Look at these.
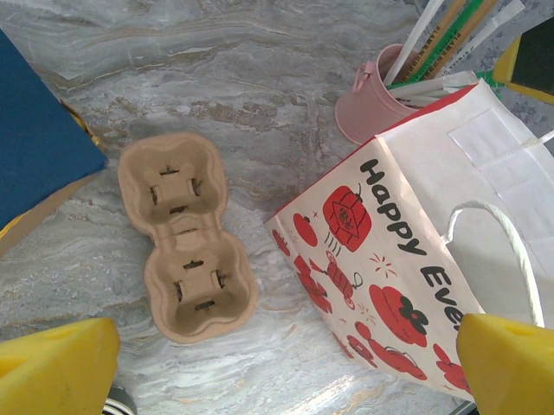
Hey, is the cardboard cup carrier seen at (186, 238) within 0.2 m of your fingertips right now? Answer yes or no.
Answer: no
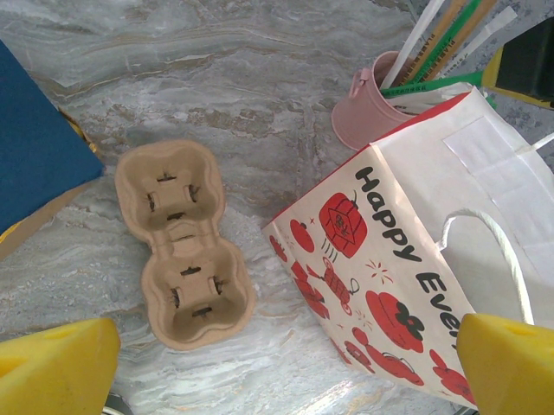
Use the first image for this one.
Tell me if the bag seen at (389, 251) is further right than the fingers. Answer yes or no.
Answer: yes
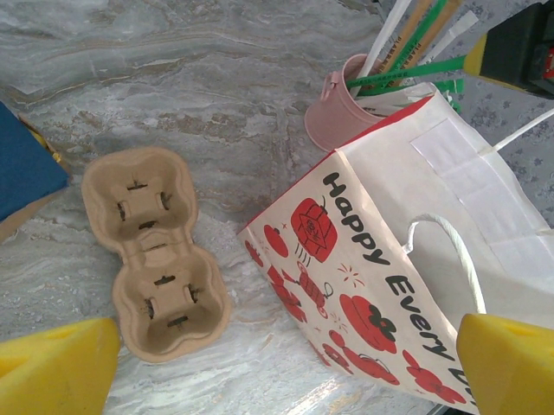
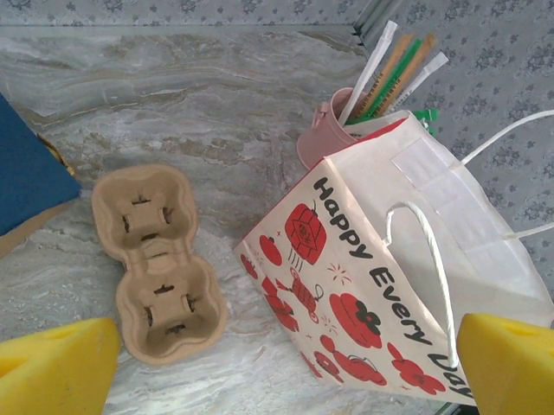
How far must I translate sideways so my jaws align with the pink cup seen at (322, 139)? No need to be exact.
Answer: 0.05 m right
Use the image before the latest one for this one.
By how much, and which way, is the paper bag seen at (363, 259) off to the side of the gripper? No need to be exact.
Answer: 0.05 m right
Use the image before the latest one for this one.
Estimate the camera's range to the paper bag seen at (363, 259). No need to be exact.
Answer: 0.23 m
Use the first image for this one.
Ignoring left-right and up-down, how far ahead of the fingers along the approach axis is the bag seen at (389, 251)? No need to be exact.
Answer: 0.13 m
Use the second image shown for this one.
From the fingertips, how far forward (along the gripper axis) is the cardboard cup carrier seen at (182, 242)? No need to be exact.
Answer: 0.22 m
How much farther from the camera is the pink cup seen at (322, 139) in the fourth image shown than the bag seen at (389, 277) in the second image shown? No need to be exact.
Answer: 0.26 m
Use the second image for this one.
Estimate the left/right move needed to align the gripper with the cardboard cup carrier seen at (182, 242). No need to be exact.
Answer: 0.10 m left
